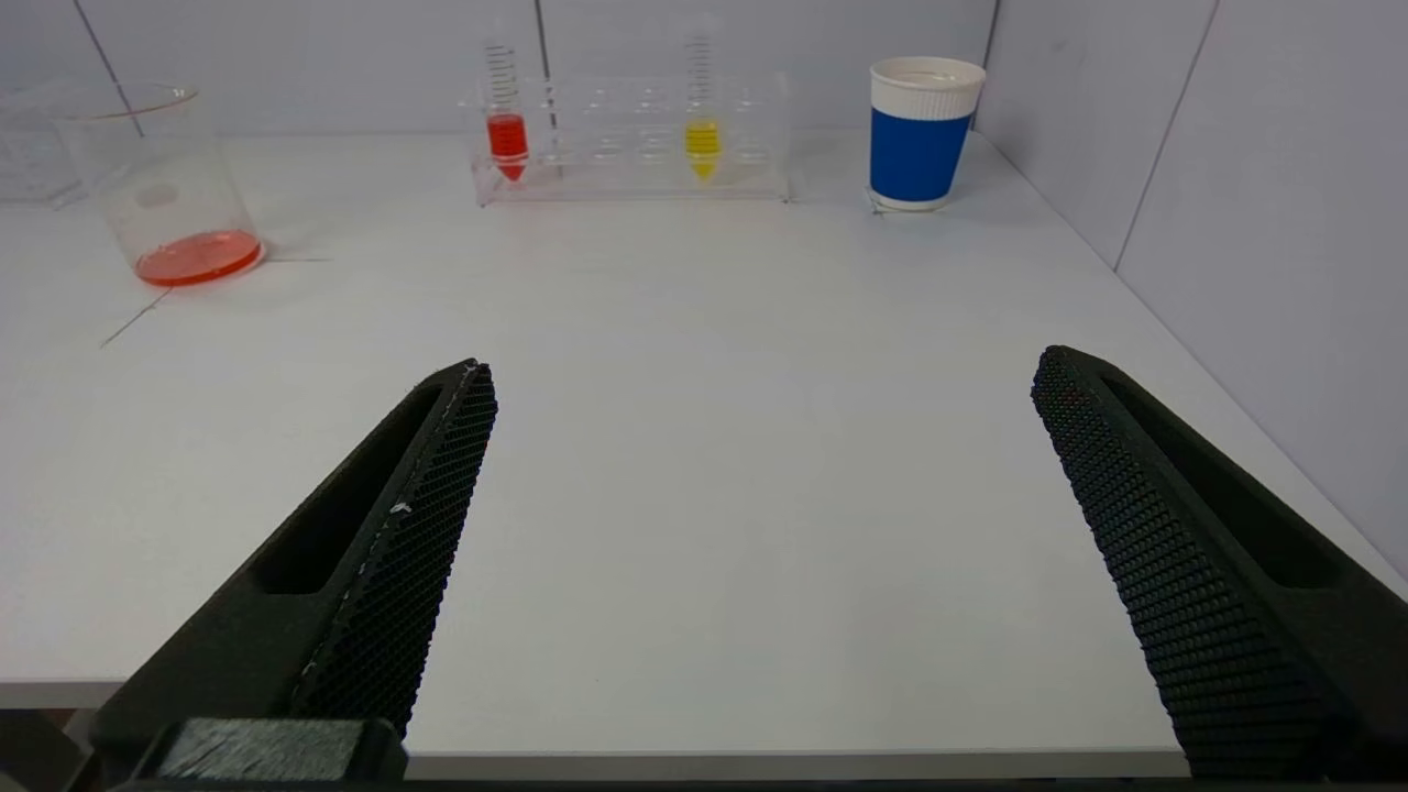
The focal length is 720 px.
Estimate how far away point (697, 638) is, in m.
0.243
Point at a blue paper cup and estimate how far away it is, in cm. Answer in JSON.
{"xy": [926, 89], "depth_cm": 45.7}
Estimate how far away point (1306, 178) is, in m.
0.301
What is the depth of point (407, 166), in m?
0.605
